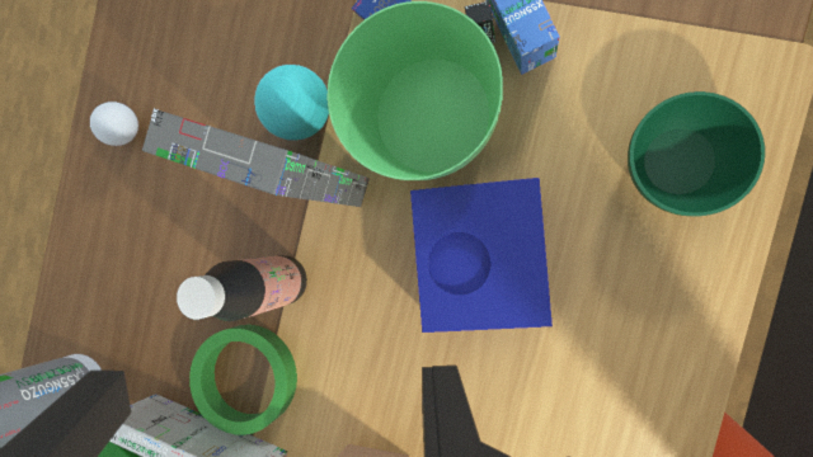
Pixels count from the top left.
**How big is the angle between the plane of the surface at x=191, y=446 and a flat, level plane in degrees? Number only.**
89

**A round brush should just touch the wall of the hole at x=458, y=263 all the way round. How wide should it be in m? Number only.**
0.050

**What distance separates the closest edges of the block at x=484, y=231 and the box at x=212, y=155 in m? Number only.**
0.054

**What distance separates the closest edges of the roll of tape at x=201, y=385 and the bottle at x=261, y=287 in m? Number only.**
0.027

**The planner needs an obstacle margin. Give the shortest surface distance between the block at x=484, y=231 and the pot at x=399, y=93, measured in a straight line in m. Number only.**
0.007

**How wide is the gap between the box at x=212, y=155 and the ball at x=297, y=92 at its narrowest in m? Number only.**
0.011

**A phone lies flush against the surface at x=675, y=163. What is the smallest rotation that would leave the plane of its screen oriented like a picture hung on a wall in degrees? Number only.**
90

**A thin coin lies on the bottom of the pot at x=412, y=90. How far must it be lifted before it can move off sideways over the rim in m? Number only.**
0.094

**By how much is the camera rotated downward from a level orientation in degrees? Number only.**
78

